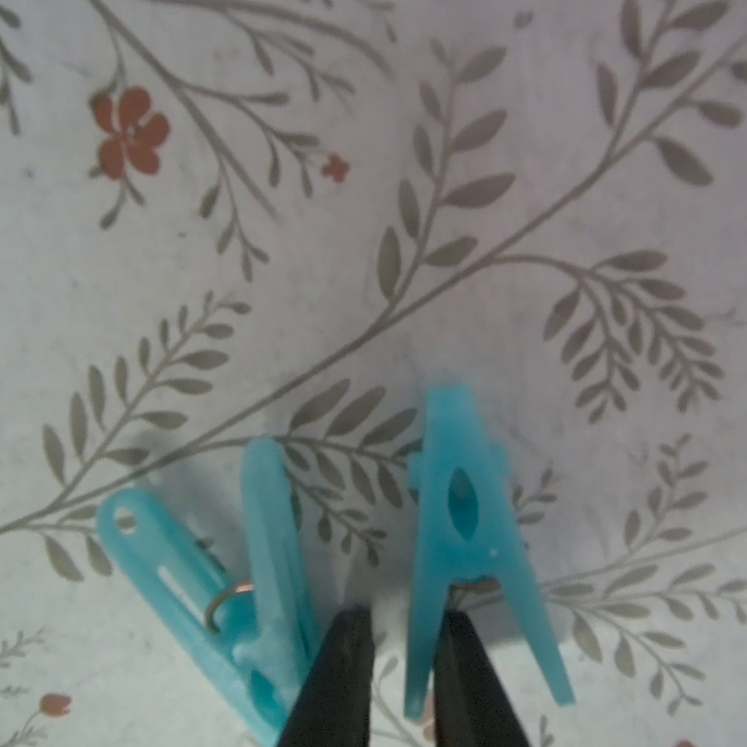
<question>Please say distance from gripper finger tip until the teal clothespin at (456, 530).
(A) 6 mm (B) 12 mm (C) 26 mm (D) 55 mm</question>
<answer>C</answer>
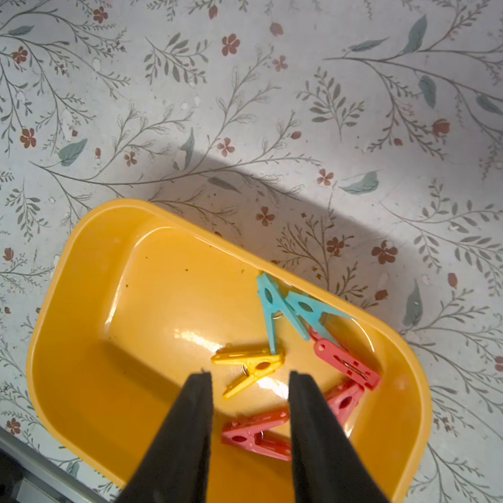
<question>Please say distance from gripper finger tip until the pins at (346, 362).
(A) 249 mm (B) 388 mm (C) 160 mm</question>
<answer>C</answer>
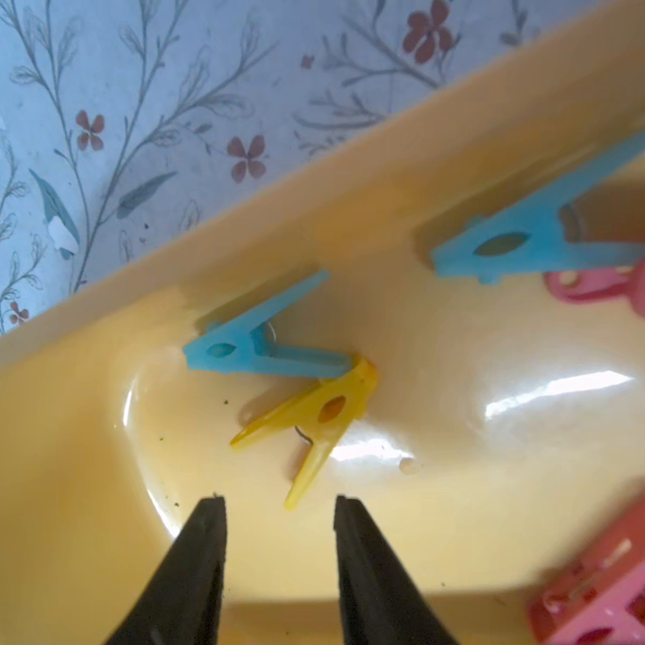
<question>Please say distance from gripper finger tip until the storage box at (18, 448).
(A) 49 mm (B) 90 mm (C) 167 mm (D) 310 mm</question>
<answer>B</answer>
